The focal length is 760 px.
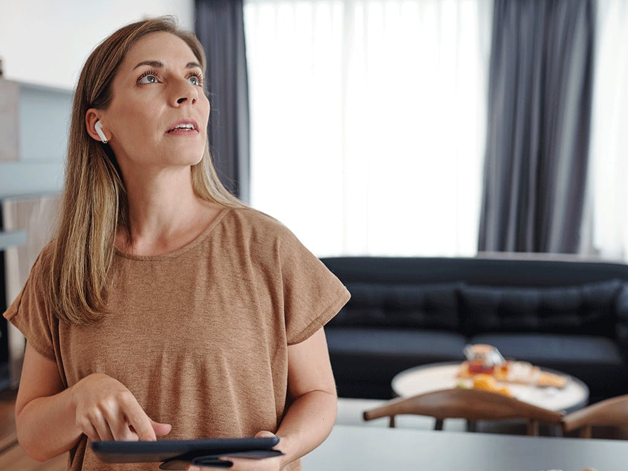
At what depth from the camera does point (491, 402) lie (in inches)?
80.4

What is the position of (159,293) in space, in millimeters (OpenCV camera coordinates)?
(-232, 88, 1149)

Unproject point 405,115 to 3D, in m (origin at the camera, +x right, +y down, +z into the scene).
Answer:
(0.72, -0.95, 5.98)

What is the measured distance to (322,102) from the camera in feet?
20.0

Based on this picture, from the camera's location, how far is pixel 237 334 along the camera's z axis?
1.12 metres

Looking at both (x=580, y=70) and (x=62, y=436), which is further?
(x=580, y=70)

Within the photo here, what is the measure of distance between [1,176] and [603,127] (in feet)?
13.3

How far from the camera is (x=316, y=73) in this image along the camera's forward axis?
607 centimetres

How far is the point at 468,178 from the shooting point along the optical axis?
19.5ft

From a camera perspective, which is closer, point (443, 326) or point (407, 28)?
point (443, 326)

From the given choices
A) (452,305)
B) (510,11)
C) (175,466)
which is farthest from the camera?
(510,11)

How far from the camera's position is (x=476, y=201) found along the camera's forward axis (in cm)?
592

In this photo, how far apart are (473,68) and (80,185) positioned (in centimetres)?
501

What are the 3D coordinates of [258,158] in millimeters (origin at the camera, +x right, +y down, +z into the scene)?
(-463, -635, 6284)

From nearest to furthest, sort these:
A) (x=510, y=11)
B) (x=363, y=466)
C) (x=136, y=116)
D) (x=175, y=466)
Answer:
(x=175, y=466), (x=136, y=116), (x=363, y=466), (x=510, y=11)

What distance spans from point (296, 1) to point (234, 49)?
63cm

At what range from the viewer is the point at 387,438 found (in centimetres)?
172

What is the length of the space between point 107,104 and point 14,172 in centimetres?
276

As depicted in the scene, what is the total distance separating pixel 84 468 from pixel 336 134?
513 cm

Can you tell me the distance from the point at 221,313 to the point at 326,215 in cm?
510

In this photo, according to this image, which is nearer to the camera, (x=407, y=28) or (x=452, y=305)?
(x=452, y=305)

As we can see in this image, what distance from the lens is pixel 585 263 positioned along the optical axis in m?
4.85

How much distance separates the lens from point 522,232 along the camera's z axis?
585 centimetres
